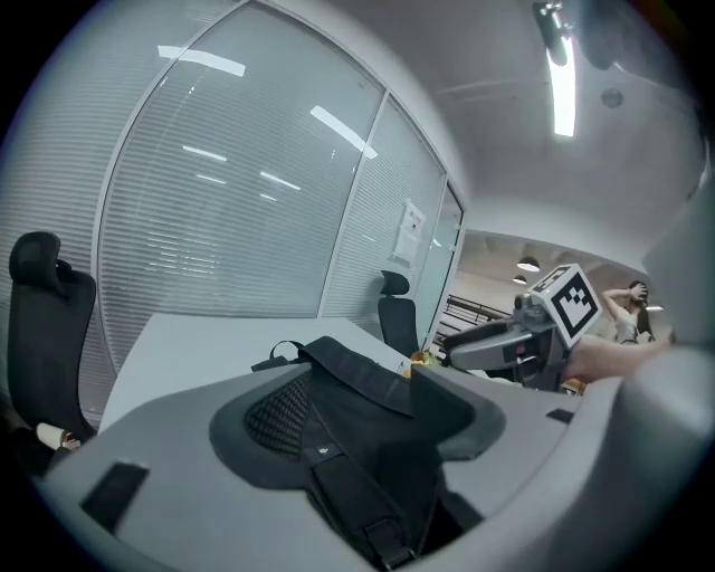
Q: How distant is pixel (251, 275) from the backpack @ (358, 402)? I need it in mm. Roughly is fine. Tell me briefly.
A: approx 670 mm
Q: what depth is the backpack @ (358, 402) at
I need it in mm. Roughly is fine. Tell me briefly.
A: About 291 mm.
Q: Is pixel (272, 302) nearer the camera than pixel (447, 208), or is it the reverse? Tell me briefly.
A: Pixel (272, 302), I think.
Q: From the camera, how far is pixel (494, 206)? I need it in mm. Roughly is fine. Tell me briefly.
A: Depth: 2124 mm.
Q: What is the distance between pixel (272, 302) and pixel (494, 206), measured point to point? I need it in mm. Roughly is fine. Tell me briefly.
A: 3215 mm or so.
